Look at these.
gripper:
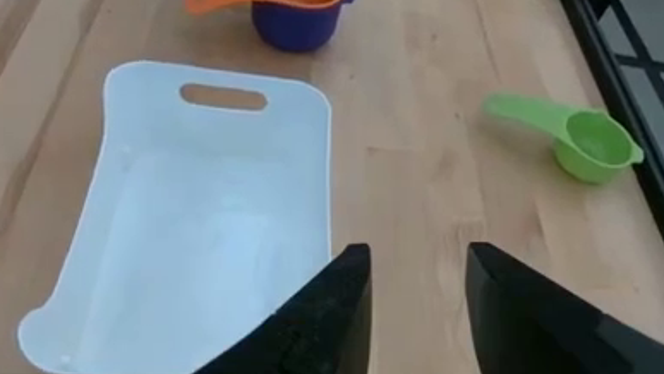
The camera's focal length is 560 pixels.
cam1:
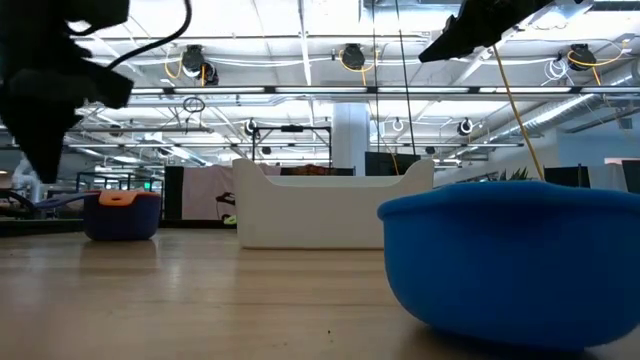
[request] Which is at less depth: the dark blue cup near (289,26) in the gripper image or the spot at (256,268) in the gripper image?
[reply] the spot at (256,268) in the gripper image
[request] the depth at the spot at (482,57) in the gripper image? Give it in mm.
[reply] 554 millimetres
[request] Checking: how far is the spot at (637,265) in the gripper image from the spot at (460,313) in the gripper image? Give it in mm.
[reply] 166 millimetres
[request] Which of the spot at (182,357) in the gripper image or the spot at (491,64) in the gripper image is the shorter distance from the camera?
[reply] the spot at (182,357) in the gripper image
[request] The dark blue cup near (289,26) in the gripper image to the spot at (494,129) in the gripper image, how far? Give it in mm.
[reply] 204 millimetres
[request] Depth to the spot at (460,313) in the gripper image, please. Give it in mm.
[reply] 376 millimetres
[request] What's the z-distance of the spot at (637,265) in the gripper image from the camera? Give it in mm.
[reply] 428 millimetres
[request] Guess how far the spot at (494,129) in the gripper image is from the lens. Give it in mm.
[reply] 492 millimetres
